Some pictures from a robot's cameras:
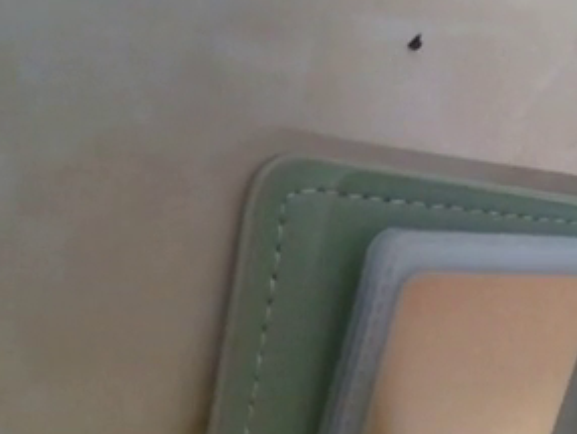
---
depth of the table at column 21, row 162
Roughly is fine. Around 7 cm
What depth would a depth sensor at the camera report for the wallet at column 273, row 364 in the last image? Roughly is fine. Around 9 cm
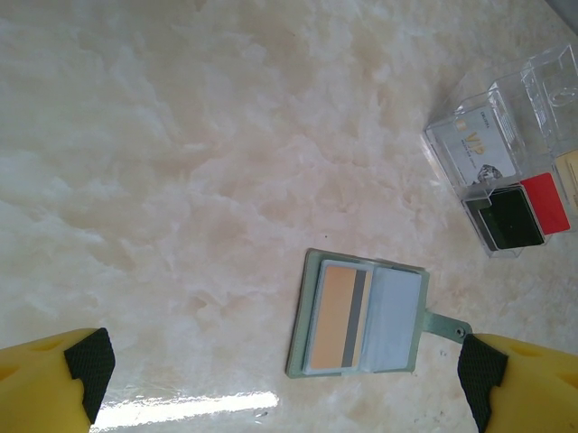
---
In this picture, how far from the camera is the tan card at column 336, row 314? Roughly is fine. Around 30 cm
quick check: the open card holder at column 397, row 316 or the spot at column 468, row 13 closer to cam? The open card holder at column 397, row 316
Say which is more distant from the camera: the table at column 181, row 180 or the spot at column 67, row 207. The table at column 181, row 180
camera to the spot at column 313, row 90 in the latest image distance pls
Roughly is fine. Around 29 cm
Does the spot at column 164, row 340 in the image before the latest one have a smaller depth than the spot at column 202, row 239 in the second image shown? Yes
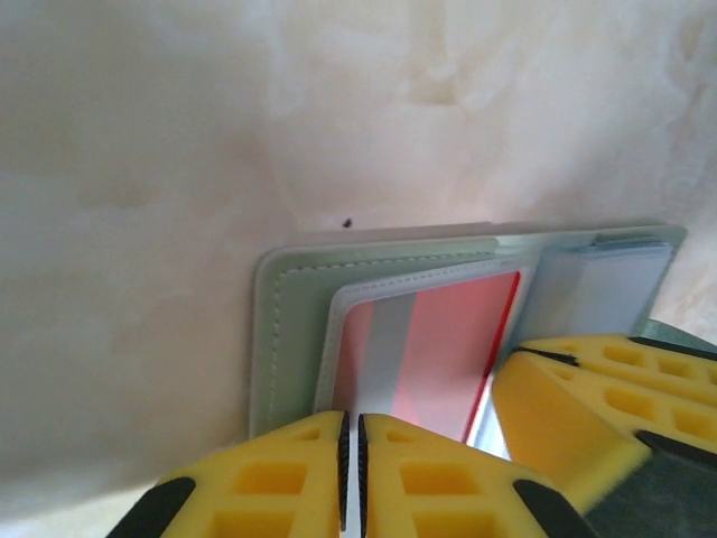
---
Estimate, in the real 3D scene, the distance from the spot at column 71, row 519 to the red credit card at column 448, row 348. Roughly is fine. Around 8 cm
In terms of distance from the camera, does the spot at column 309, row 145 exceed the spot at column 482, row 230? No
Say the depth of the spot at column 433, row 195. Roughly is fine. Around 9 cm
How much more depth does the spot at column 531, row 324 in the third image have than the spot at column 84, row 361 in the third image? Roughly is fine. Around 6 cm
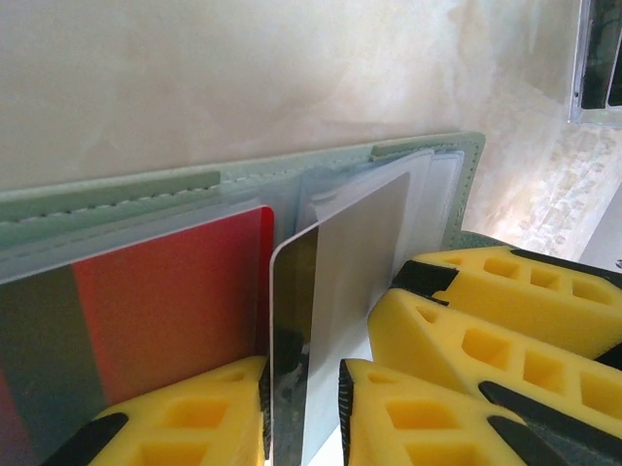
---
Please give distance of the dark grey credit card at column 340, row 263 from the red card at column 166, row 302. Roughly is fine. Around 4 cm
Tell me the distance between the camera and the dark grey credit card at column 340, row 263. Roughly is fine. Around 9 cm
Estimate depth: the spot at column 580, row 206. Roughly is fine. Around 35 cm
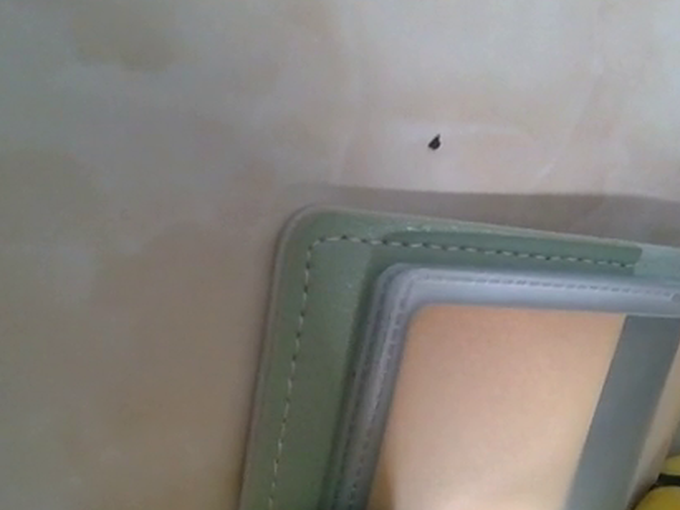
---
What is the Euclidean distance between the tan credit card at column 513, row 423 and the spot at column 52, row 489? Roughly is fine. Around 6 cm
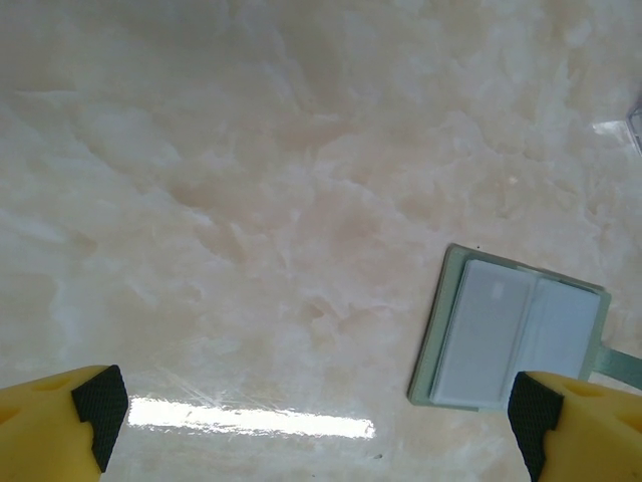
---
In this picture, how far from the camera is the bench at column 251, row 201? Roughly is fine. Around 21 cm
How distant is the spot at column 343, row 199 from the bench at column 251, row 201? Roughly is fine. Around 5 cm
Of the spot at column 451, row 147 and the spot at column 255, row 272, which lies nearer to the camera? The spot at column 255, row 272
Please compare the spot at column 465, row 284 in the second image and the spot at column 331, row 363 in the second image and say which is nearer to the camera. The spot at column 331, row 363 in the second image
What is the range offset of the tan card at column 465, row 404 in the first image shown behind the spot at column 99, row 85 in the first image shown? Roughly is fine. Around 2 cm
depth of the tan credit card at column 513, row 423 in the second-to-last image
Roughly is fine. Around 10 cm
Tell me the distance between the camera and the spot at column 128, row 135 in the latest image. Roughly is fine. Around 18 cm
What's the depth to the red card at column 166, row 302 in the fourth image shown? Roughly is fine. Around 7 cm
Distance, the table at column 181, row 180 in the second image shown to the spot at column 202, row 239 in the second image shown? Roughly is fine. Around 4 cm
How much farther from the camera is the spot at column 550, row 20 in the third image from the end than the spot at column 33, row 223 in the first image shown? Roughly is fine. 6 cm
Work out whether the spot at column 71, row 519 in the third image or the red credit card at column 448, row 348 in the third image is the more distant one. The red credit card at column 448, row 348 in the third image
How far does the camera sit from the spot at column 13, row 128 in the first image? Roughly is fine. Around 7 cm
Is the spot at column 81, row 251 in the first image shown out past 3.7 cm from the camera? Yes
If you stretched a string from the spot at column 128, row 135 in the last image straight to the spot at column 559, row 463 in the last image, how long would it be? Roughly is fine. Around 20 cm
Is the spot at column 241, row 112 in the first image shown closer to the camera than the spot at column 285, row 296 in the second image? Yes
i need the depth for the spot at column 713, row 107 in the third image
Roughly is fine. Around 14 cm
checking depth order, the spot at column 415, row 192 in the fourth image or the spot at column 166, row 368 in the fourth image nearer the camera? The spot at column 166, row 368 in the fourth image
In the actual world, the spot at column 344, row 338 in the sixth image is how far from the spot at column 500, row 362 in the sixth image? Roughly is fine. Around 12 cm
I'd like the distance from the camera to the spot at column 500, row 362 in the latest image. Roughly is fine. Around 27 cm
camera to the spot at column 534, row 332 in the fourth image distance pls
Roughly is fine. Around 11 cm
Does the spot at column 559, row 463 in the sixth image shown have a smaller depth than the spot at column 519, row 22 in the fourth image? Yes
